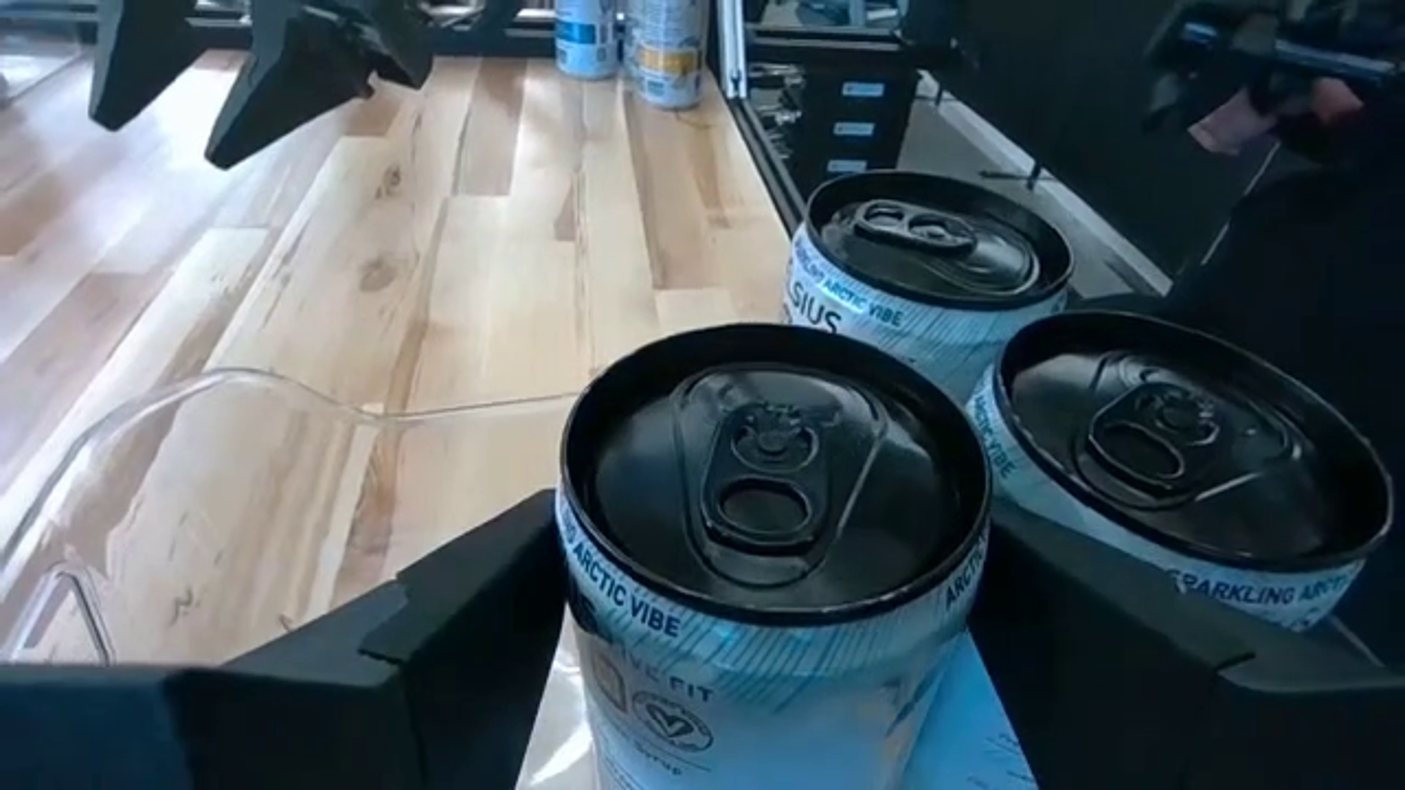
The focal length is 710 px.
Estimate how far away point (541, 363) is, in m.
0.36
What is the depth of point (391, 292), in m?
0.39
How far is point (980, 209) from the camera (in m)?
0.16
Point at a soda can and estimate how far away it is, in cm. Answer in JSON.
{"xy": [587, 44], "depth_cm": 65.4}
